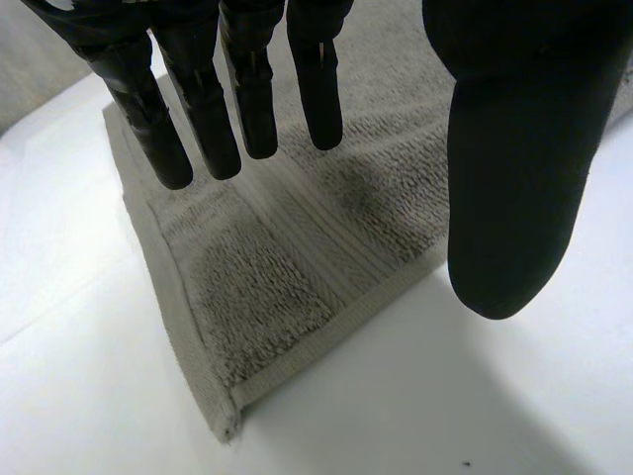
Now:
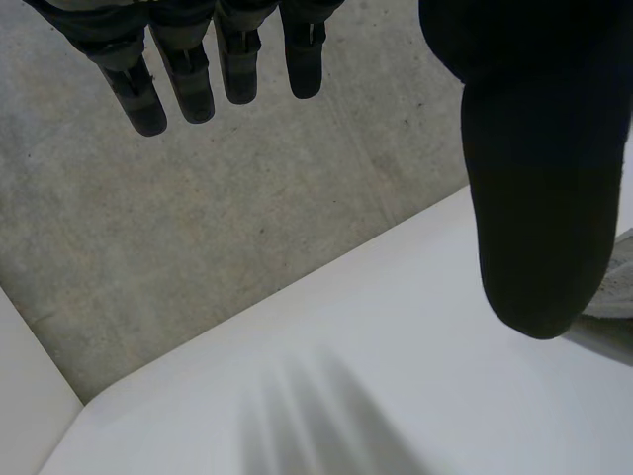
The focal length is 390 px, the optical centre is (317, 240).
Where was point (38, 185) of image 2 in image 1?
out of view
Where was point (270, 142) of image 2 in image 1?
out of view
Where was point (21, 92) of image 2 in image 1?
out of view
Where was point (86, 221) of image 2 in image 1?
out of view
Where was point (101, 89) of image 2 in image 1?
out of view
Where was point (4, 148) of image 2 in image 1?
out of view
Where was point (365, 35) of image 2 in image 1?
out of view
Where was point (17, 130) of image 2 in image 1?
out of view
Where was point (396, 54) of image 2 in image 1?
out of view
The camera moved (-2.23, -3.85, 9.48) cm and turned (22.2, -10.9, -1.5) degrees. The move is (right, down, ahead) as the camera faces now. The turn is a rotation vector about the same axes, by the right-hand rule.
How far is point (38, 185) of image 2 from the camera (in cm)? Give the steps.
Same point in image 1: out of view, so can't triangulate
Depth ≈ 56.7 cm
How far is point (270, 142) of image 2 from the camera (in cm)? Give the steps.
Same point in image 1: out of view, so can't triangulate
Depth ≈ 64.5 cm
